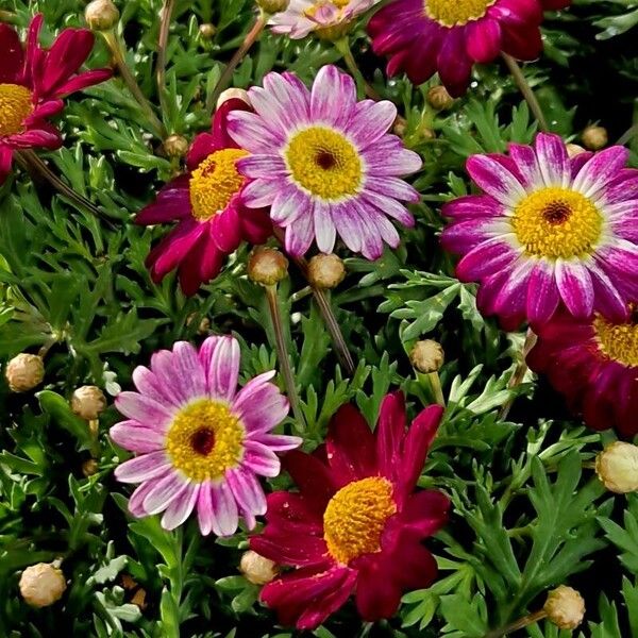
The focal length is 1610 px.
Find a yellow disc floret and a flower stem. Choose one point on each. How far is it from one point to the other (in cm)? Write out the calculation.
Yellow disc floret: pixel (557, 223), depth ≈ 29.7 cm
Flower stem: pixel (284, 356), depth ≈ 29.7 cm
Gap across the image ≈ 5.6 cm
Depth gap = 29.7 - 29.7 = 0.0 cm
Total distance = √(gap across the image² + depth gap²) = √(5.6² + 0.0²) = 5.6 cm
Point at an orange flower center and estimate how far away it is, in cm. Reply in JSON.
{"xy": [357, 518], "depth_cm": 28.5}
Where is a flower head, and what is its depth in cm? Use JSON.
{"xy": [354, 518], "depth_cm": 28.5}
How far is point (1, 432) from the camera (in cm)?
33.2
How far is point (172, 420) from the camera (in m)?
0.29
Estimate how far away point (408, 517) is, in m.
0.27
